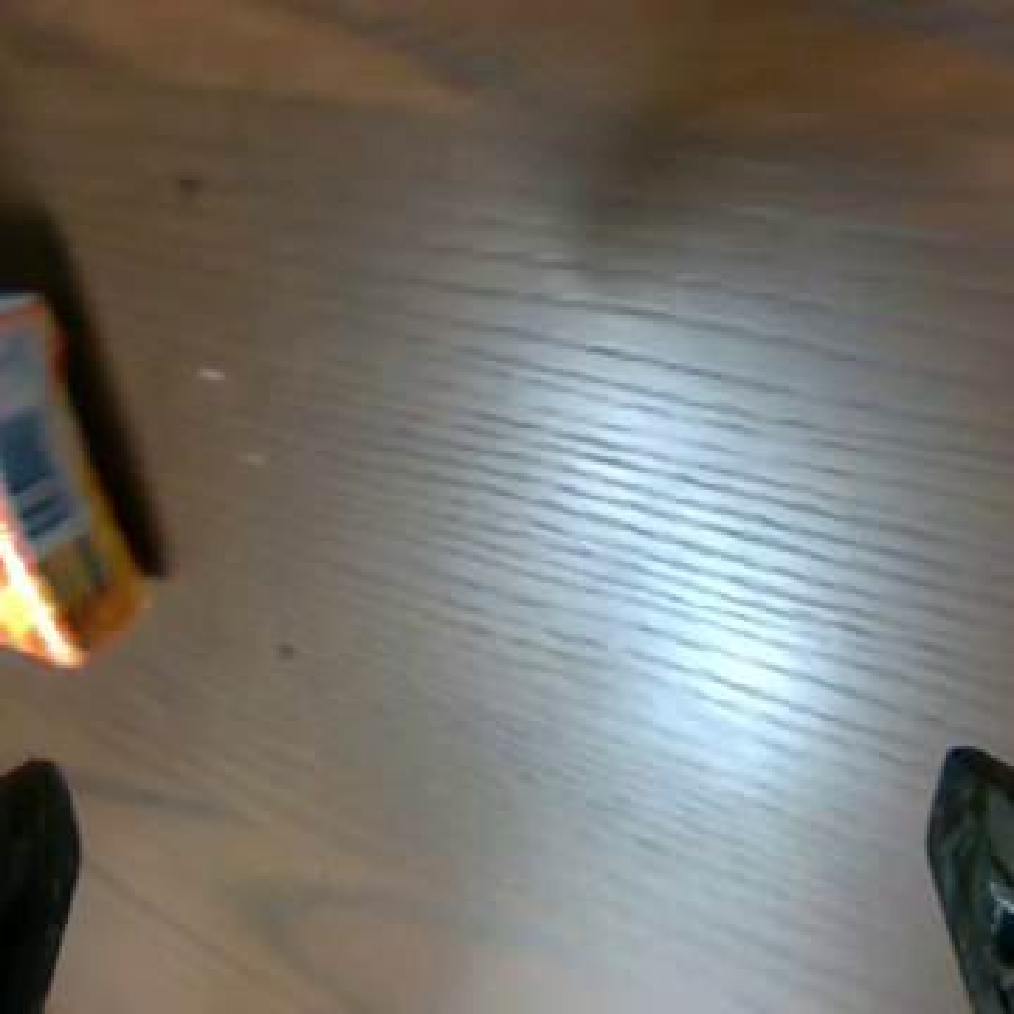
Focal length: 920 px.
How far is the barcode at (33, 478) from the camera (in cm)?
18.0
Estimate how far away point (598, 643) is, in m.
0.167
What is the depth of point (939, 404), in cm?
12.3
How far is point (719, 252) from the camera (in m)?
0.126
